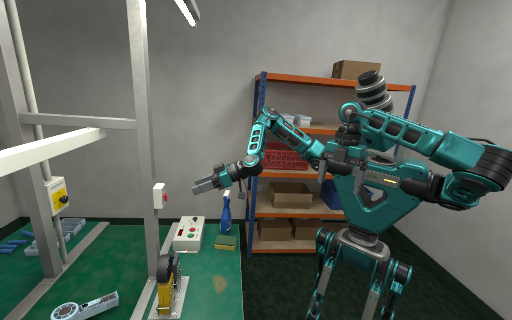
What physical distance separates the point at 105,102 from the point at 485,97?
10.042ft

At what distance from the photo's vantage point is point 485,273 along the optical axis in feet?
5.360

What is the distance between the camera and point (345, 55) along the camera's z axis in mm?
2032

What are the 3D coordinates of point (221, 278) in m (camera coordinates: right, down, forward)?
(-0.136, 0.466, 0.876)

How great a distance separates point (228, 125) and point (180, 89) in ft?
1.721

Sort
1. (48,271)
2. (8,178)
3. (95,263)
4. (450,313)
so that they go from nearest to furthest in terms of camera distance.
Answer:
(48,271) → (95,263) → (450,313) → (8,178)

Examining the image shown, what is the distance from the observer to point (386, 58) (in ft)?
6.814

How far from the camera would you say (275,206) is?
1992mm

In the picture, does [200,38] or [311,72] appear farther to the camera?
[311,72]

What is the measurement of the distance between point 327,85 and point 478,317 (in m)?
2.141

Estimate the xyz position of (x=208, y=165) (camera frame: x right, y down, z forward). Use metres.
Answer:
(-0.472, 0.055, 2.214)

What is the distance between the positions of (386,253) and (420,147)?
615 millimetres

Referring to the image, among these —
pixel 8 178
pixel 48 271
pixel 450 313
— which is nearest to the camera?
pixel 48 271

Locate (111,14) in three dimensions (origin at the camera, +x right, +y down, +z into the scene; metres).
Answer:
(-1.141, -1.149, 1.760)

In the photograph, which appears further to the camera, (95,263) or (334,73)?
(334,73)

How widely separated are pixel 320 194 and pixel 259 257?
2.822 ft

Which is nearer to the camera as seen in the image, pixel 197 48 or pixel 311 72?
pixel 197 48

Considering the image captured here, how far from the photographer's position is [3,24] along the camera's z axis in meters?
0.587

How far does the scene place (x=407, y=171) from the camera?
2.459 ft

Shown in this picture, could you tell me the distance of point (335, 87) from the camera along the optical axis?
2.110 meters

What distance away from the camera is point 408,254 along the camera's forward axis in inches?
89.22

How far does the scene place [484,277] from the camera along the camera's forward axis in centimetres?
163.9

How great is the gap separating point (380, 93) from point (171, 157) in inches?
74.81
